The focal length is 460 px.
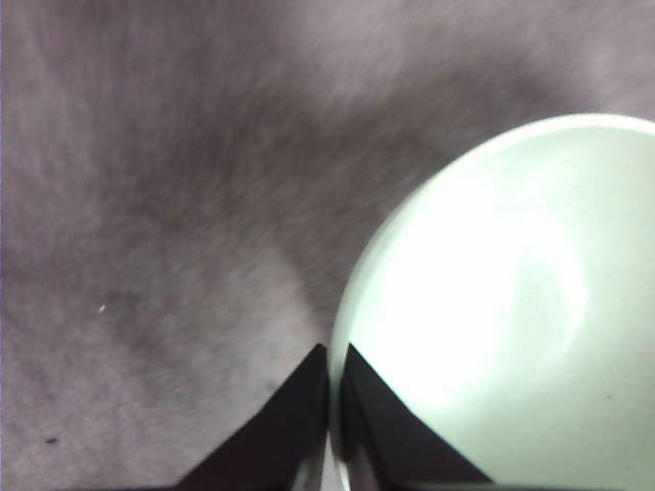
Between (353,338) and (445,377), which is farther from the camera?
(445,377)

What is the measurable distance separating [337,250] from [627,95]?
0.132 meters

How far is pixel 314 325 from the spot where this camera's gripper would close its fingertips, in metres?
0.047

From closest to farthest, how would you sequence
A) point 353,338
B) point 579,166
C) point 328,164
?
point 353,338, point 579,166, point 328,164

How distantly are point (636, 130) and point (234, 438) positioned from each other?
0.406 ft

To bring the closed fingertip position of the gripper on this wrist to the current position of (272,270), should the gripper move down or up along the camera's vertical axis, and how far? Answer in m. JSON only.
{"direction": "up", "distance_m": 0.021}

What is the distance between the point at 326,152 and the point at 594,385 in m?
0.125

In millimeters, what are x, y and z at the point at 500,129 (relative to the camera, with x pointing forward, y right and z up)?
(175, 62, 44)

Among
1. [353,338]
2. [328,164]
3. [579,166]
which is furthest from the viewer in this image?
[328,164]

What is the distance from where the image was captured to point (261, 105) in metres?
0.159

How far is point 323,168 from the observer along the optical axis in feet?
0.542

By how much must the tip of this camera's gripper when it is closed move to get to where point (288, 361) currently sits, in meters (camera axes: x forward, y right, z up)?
(0.045, -0.018, -0.012)

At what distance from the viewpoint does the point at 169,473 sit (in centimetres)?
16.3

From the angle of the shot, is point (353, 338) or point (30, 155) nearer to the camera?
point (353, 338)

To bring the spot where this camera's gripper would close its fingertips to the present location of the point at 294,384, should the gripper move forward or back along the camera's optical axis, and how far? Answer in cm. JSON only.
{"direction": "back", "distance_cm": 2.5}

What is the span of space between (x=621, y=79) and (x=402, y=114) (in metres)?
0.091

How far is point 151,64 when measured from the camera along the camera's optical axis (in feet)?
0.498

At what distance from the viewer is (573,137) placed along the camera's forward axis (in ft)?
0.418

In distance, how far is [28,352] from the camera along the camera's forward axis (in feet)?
0.498

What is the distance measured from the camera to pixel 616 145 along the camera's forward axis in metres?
0.131

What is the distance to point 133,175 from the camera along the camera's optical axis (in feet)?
0.504

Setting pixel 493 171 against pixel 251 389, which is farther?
pixel 251 389

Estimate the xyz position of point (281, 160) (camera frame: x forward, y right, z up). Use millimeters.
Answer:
(162, -19, 30)

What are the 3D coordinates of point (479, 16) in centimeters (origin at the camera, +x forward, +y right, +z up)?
(16.9, 5.2, 8.3)

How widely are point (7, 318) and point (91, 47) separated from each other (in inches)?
3.57

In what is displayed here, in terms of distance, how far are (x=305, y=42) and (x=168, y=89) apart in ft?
0.160

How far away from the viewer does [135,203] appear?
0.154 m
